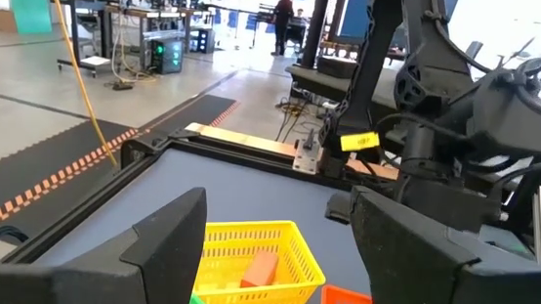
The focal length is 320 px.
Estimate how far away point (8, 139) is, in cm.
233.8
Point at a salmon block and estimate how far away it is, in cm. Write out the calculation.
Location: (260, 267)
Edges: (248, 267), (274, 273)
Size in the image = sqrt((274 - 248)^2 + (273 - 267)^2) = 27 px
True size ≈ 3.3 cm
Distance = focal length * true size / size in the image = 320 * 3.3 / 27 = 39.1 cm
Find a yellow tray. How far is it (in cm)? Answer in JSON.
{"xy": [225, 240], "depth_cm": 43.3}
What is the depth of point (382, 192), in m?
0.655
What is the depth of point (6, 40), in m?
5.028
